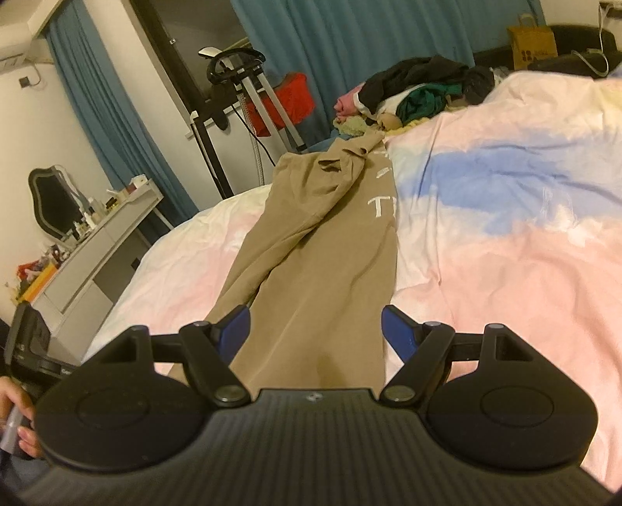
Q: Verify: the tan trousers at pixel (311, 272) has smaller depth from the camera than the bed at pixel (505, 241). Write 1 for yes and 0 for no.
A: 0
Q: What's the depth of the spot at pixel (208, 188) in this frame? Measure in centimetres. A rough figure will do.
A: About 190 cm
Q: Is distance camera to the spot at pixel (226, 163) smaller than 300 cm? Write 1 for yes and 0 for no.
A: 1
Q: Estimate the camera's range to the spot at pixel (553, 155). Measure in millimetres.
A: About 299 mm
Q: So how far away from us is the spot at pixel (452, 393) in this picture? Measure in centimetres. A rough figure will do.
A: About 5 cm
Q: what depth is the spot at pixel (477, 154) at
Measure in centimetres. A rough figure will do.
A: About 39 cm
